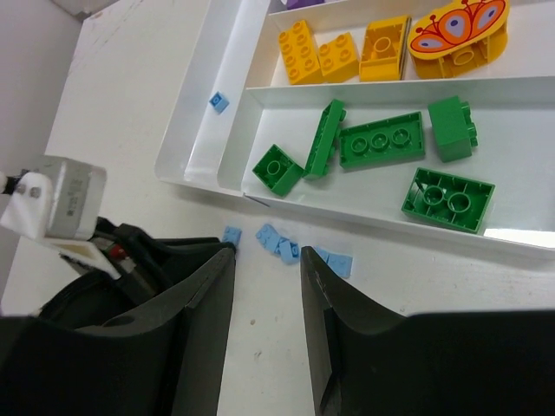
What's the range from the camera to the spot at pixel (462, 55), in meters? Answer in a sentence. From where the picture was taken, the spot at pixel (462, 55) is about 0.240 m away.
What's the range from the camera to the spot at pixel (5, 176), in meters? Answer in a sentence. From where the picture was taken, the spot at pixel (5, 176) is about 0.190 m away.
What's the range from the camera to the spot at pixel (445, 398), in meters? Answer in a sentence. From where the picture was taken, the spot at pixel (445, 398) is about 0.029 m away.
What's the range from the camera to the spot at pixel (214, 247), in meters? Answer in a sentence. From where the picture was taken, the spot at pixel (214, 247) is about 0.291 m away.
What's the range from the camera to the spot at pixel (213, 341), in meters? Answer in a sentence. From where the picture was taken, the spot at pixel (213, 341) is about 0.099 m away.
